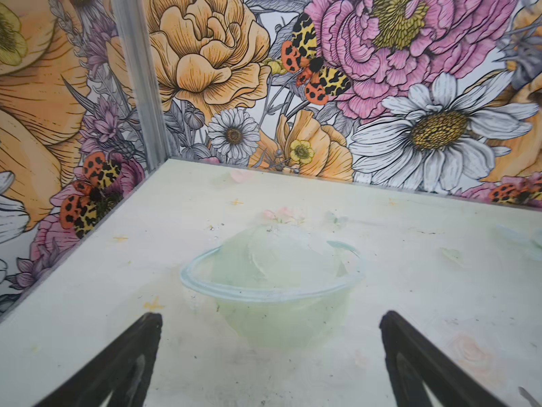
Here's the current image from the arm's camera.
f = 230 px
measured depth of the surface at (82, 346): 24.7 centimetres
the surface at (363, 209) rearward offset from the surface at (509, 339): 18.0 centimetres
camera depth of the surface at (320, 138): 52.6 centimetres
